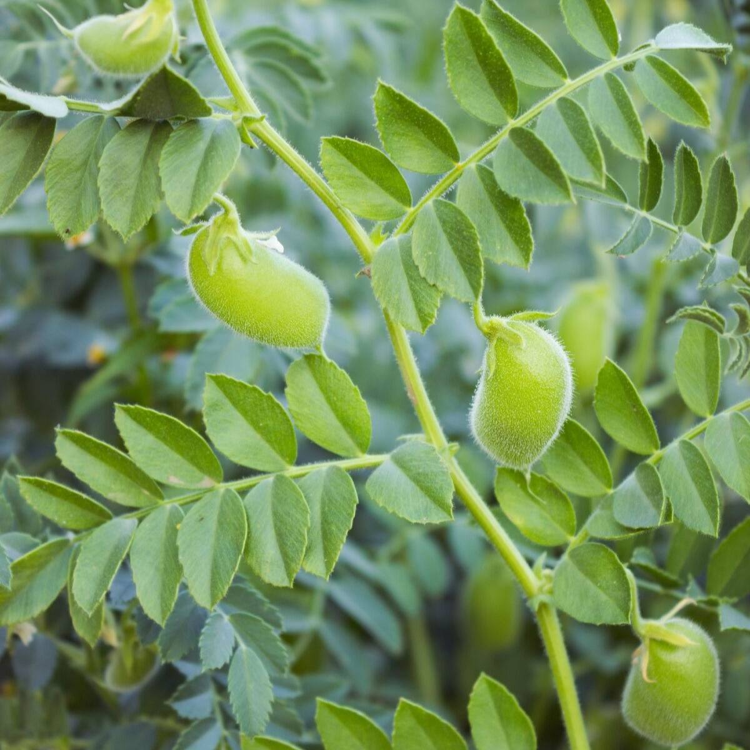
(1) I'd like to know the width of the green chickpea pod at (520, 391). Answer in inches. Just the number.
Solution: 0.5
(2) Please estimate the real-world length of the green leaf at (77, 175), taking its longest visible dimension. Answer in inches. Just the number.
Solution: 0.7
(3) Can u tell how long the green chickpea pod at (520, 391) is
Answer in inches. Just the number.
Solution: 0.8
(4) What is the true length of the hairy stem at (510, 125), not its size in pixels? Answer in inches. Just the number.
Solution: 1.7
